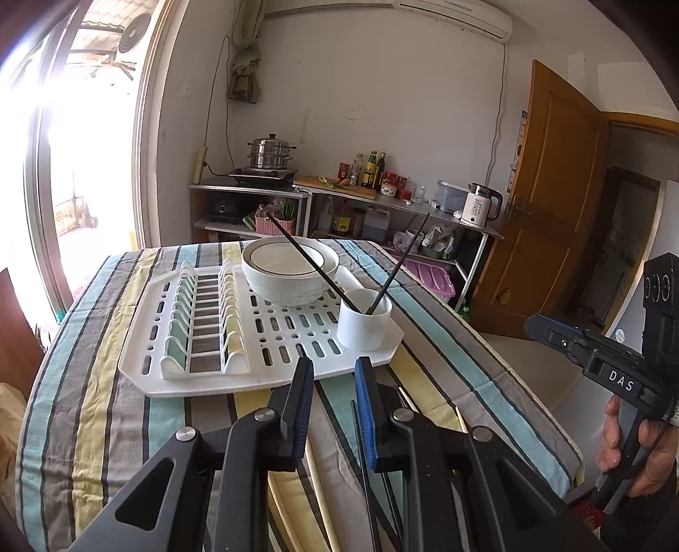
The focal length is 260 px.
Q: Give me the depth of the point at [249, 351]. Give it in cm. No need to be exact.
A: 32 centimeters
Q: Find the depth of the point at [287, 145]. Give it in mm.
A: 1342 millimeters
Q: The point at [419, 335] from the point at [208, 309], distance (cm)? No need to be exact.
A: 34 centimeters
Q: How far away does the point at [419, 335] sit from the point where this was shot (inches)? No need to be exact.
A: 16 inches
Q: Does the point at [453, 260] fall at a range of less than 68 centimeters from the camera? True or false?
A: false
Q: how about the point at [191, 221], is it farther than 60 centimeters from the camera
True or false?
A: true
